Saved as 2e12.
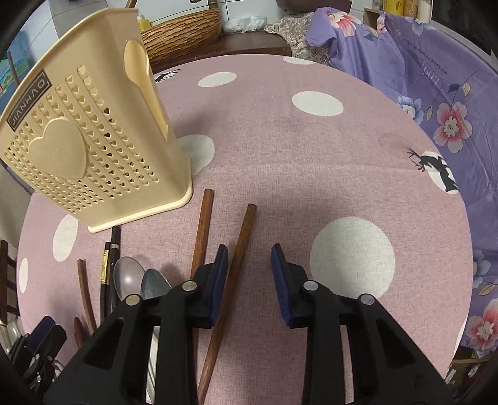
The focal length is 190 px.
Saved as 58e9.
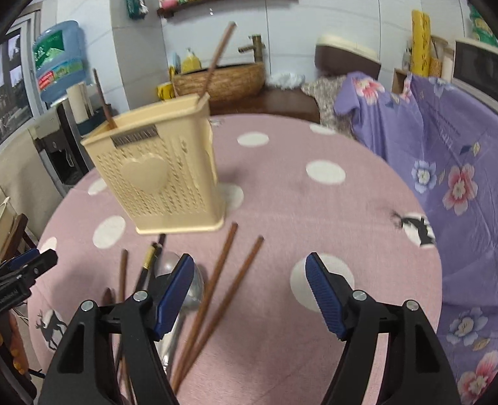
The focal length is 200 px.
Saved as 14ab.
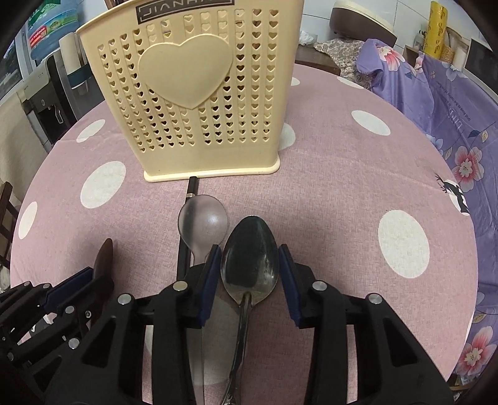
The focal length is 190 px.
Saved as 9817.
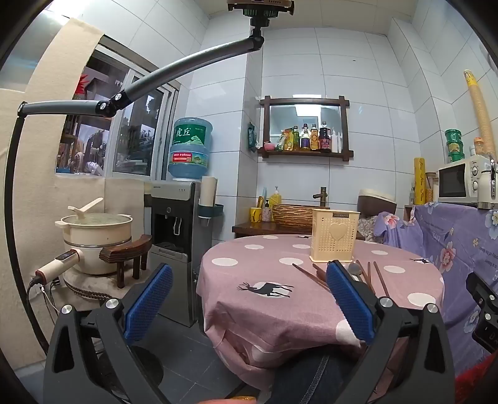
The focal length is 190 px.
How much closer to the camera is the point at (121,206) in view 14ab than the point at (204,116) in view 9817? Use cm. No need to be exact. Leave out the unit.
112

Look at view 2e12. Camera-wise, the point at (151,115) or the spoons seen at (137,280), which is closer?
point at (151,115)

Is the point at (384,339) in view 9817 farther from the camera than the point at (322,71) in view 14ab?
no

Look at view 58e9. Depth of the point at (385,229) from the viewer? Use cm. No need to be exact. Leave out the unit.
22

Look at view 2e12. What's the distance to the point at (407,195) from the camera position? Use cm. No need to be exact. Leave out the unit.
14

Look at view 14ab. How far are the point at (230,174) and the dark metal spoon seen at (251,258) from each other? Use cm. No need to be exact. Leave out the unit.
8

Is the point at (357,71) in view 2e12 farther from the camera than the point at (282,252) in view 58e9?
yes

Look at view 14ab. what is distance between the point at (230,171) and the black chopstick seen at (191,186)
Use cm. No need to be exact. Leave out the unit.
4

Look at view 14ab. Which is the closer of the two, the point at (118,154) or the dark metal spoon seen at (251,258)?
dark metal spoon seen at (251,258)

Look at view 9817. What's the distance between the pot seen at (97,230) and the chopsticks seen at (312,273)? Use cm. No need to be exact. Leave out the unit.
61

